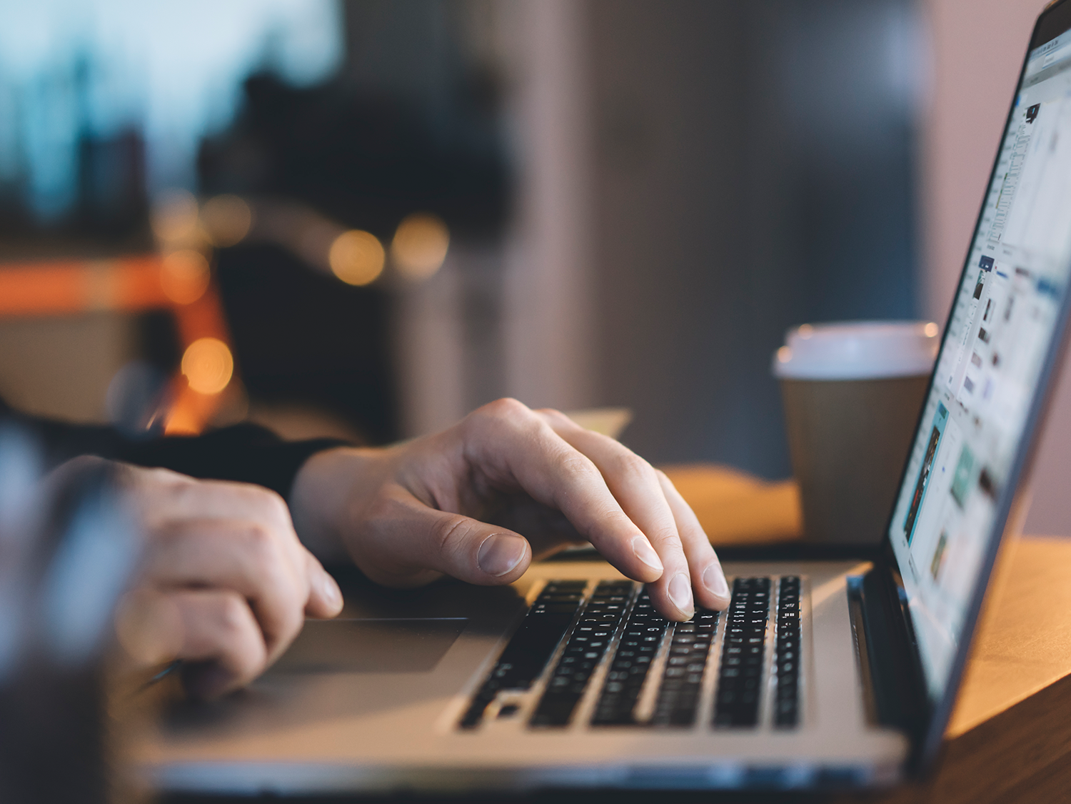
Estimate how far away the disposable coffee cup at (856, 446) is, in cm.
73.9
